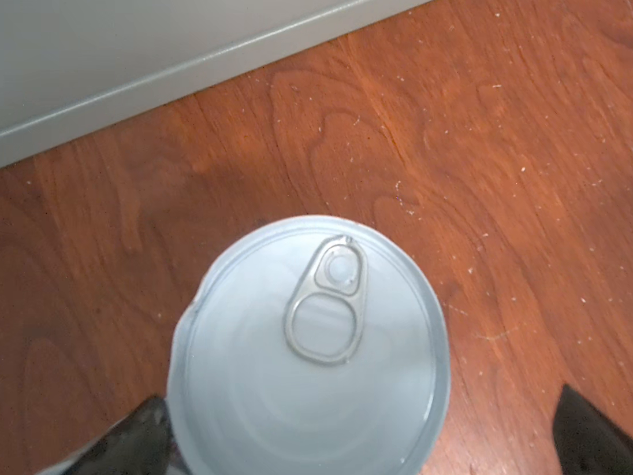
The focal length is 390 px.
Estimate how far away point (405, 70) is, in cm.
19.8
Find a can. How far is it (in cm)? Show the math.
Position in the image: (310, 383)
Endpoints: (170, 371), (449, 365)
Apparent span = sqrt((449 - 170)**2 + (371 - 365)**2) = 279 px
Physical span ~ 7.5 cm
Depth = focal length * physical span / apparent span = 390 * 7.5 / 279 = 10.5 cm
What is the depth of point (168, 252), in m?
0.164
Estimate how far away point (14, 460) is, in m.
0.142
